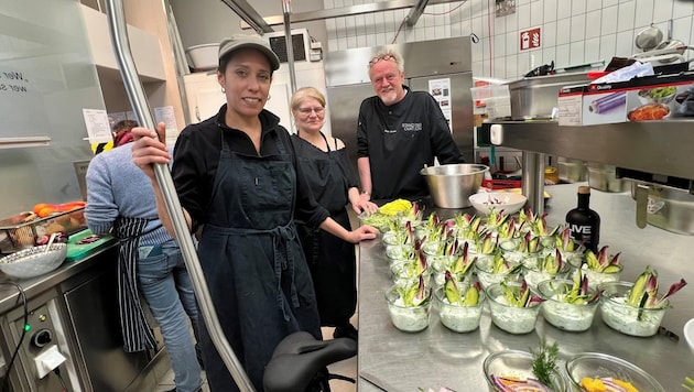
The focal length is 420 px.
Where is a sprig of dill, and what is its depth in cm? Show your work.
Position in the image: (544, 361)
Edges: (542, 382), (545, 341)
Size in the image = √((545 − 542)² + (382 − 341)²) = 41 px
Real size ≈ 6.3 cm
Distance = focal length × real size ÷ size in the image = 420 × 6.3 ÷ 41 = 64.5 cm
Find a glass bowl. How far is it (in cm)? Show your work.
Position in the image: (628, 312)
Edges: (598, 289), (657, 330)
Size in the image = √((657 − 598)² + (330 − 289)²) = 72 px
Real size ≈ 12.8 cm
Distance = focal length × real size ÷ size in the image = 420 × 12.8 ÷ 72 = 74.7 cm
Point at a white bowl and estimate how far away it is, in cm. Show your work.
Position in the image: (498, 202)
Edges: (470, 202), (527, 200)
Size in the image = √((527 − 470)² + (202 − 200)²) = 57 px
Real size ≈ 18.3 cm
Distance = focal length × real size ÷ size in the image = 420 × 18.3 ÷ 57 = 134.8 cm
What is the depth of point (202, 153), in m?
1.143
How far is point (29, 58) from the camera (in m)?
1.876
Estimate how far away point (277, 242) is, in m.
1.226
